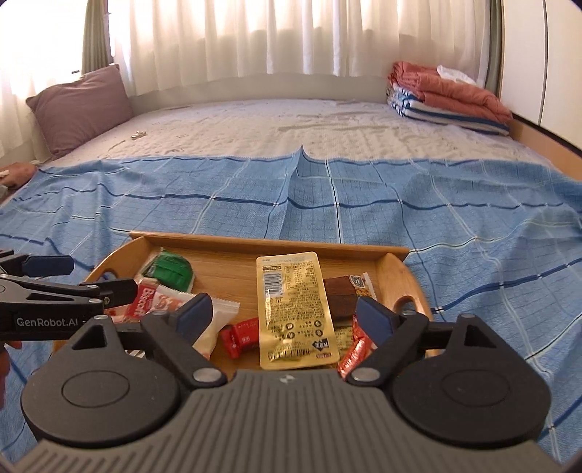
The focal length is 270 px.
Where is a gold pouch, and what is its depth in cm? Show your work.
Pixel: (295, 309)
Edges: (258, 314), (329, 307)
Size in pixels = √((329 − 258)² + (314 − 307)²) = 71 px
True size ≈ 6.4 cm
Distance = focal length × true size ÷ size in pixels = 270 × 6.4 ÷ 71 = 24.3 cm
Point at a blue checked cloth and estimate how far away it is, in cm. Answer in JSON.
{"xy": [473, 226], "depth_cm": 36.3}
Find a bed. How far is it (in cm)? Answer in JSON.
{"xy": [327, 120], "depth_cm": 91.9}
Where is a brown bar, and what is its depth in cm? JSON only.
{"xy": [340, 297], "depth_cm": 25.3}
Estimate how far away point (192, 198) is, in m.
0.440
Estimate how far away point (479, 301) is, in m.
0.238
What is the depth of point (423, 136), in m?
0.789
